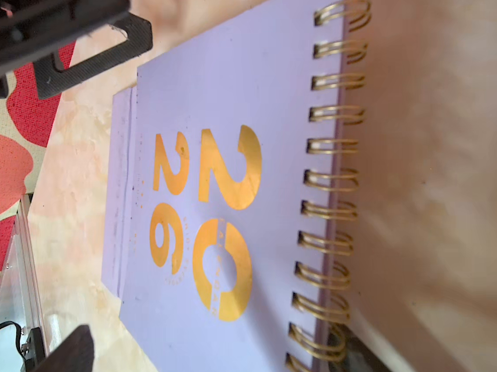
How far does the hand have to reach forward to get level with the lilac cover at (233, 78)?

54 millimeters.

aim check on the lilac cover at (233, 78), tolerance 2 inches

No.

